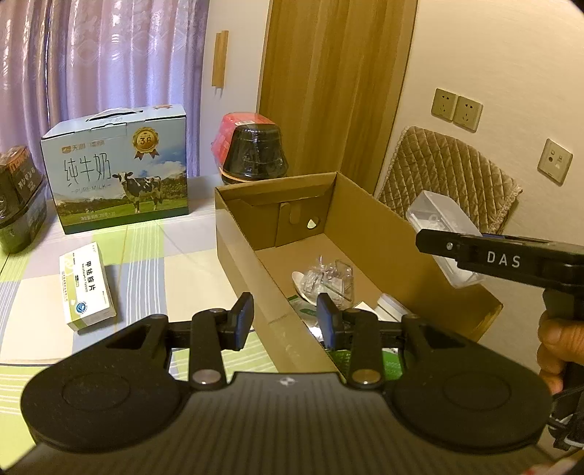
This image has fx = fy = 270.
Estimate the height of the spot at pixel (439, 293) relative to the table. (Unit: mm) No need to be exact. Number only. 85
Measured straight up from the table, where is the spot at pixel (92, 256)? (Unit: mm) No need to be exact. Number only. 52
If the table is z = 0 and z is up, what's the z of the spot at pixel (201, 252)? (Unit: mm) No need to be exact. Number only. 0
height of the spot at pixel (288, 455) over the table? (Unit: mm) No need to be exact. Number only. 249
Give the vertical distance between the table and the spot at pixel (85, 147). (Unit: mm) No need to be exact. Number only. 168
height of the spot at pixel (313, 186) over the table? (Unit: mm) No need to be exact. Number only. 115
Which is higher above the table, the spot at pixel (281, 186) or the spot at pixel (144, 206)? spot at pixel (281, 186)
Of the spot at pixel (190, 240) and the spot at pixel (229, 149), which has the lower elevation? spot at pixel (190, 240)
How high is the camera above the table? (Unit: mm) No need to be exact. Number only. 304
